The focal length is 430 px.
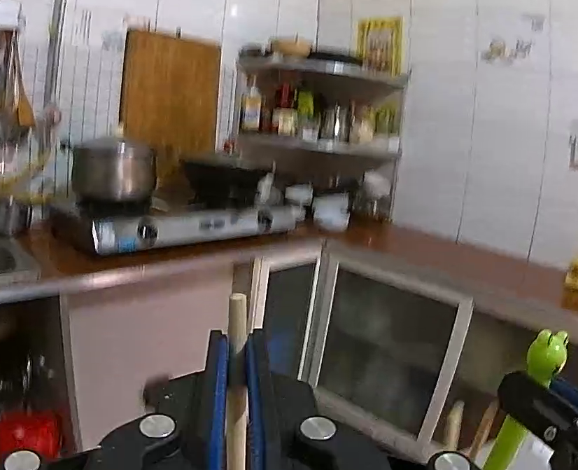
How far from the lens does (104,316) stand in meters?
0.956

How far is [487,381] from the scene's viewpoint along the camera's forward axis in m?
1.181

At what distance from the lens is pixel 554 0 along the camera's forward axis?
4.309ft

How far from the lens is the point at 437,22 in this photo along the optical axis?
66.19 inches

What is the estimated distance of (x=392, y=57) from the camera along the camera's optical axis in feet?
6.079

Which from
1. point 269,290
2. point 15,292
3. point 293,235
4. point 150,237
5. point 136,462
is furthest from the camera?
point 293,235

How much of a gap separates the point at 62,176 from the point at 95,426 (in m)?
0.809

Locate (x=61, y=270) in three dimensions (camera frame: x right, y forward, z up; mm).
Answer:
(-500, 863, -79)

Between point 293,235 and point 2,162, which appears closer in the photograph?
point 2,162

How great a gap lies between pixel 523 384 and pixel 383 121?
6.015 ft

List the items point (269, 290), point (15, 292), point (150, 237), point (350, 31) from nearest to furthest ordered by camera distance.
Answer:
point (15, 292) → point (150, 237) → point (269, 290) → point (350, 31)

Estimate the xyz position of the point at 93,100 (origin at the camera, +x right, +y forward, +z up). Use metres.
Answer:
(-0.657, 1.319, 0.465)

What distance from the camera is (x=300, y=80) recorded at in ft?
6.015

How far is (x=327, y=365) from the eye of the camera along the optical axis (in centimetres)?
157.0

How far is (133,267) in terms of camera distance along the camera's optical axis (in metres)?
0.950

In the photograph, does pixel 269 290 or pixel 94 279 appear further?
pixel 269 290

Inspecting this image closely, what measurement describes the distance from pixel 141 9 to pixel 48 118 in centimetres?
55.7

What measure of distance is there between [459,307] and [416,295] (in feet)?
0.492

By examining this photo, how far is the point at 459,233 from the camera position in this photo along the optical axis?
1749mm

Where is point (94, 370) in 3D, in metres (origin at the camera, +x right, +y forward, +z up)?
(-0.478, 0.965, -0.340)

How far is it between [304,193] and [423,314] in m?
0.874

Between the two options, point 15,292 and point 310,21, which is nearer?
point 15,292

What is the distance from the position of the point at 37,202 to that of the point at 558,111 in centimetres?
189.1
